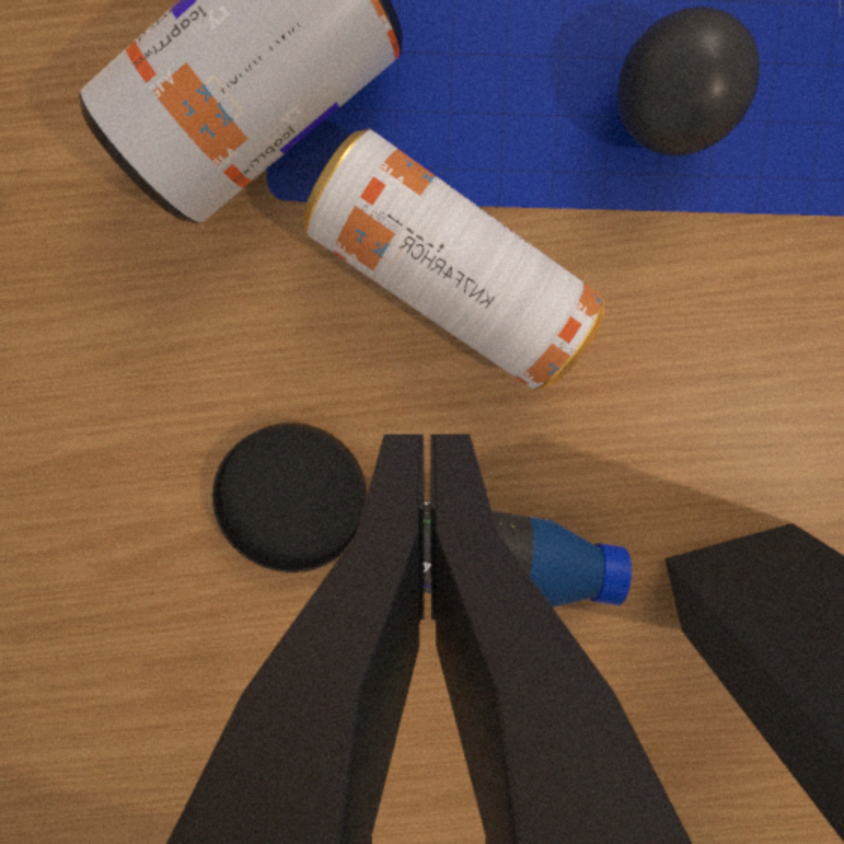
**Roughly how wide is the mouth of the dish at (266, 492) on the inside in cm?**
7.7 centimeters

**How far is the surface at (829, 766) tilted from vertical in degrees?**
0 deg

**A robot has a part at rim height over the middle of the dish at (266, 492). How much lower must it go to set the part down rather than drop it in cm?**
0.9 centimeters

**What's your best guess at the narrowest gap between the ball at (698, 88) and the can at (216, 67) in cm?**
9.4 centimeters

